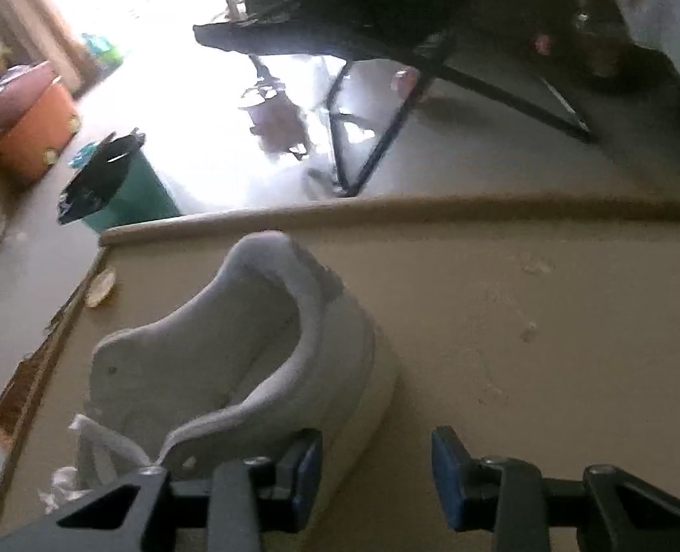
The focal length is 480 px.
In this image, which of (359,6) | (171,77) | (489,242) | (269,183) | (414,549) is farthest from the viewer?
(171,77)

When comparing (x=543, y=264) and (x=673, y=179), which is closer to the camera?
(x=543, y=264)

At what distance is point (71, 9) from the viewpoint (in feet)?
8.088

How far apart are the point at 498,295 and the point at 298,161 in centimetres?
103.0

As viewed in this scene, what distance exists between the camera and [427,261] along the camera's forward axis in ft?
0.833

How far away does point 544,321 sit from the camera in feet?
0.681

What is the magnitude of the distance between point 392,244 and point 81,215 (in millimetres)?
922

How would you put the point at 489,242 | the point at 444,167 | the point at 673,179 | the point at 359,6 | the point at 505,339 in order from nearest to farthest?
the point at 505,339 < the point at 489,242 < the point at 359,6 < the point at 673,179 < the point at 444,167

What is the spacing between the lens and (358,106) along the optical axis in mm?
1237

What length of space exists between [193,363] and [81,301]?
22.9 centimetres

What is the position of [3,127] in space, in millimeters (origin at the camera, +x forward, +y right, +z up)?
(1758, -1556, 725)

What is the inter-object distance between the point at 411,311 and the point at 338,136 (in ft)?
3.303

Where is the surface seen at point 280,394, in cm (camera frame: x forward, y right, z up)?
(13.1, -1.7, -3.3)

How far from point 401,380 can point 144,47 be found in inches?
125.49

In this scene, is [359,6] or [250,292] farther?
[359,6]

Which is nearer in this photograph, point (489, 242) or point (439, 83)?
point (489, 242)

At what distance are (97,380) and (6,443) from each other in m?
0.788

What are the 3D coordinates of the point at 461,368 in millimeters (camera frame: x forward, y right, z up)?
(208, 54, -41)

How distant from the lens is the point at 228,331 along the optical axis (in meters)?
0.174

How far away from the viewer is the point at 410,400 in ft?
0.678

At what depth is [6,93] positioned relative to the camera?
1.679m

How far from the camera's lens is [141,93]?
6.684 feet

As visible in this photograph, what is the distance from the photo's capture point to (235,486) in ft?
0.261
